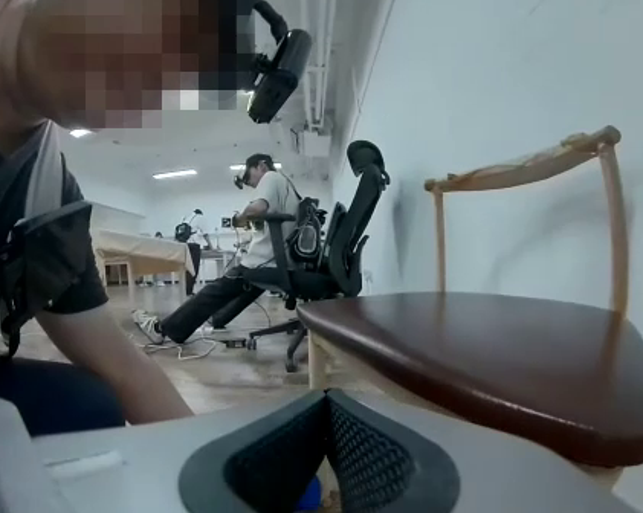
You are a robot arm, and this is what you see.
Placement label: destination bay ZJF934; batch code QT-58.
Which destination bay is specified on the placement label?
The destination bay specified on the label is ZJF934.
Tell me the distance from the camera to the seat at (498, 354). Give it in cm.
12.4 centimetres
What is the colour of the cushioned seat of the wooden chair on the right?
The seat of the wooden chair is dark brown.
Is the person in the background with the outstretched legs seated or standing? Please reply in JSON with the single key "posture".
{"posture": "seated"}
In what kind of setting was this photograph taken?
The photograph was taken in an indoor room with pale walls and ceiling lights.
